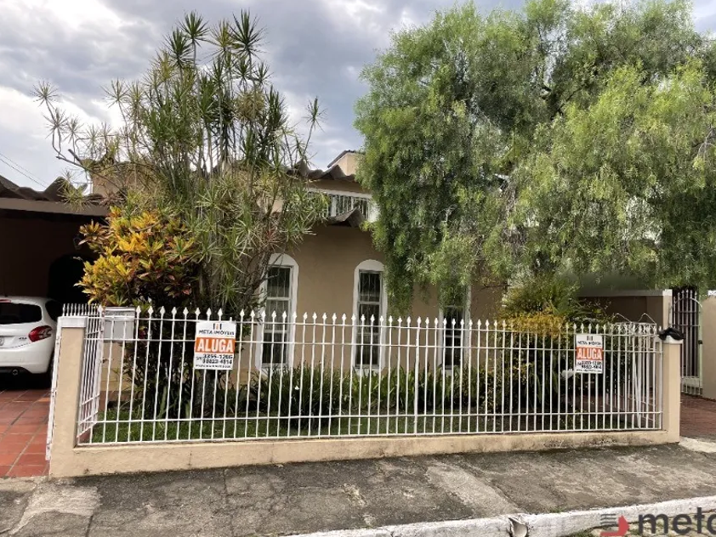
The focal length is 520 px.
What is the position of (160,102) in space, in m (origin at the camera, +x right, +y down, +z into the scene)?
(-2.23, -1.87, 5.89)

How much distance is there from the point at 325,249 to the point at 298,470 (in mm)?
4618

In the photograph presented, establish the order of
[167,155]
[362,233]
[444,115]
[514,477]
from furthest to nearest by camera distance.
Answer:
[362,233], [444,115], [167,155], [514,477]

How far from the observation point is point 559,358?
6406 mm

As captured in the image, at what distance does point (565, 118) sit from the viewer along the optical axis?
7.06 meters

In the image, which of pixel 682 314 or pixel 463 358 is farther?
pixel 682 314

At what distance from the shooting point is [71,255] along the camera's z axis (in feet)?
40.6

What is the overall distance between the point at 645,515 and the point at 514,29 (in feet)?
21.3

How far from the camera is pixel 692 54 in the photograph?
7.67 metres

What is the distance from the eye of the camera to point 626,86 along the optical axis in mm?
6237

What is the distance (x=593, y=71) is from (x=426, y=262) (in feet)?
12.3

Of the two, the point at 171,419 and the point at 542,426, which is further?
the point at 542,426

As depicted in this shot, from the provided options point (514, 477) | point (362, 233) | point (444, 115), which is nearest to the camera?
point (514, 477)

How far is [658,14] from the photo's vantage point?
25.5ft

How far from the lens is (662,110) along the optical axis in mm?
5748

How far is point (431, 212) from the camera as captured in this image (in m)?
7.69

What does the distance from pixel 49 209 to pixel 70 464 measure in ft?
14.3

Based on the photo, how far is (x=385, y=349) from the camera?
27.5ft

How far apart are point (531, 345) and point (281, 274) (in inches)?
168

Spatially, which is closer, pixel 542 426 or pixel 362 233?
pixel 542 426

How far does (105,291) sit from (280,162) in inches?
96.5

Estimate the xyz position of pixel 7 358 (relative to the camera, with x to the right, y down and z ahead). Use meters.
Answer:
(-5.31, 1.37, 7.88)

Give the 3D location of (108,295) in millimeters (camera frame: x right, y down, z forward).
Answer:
(-2772, 298, 5793)
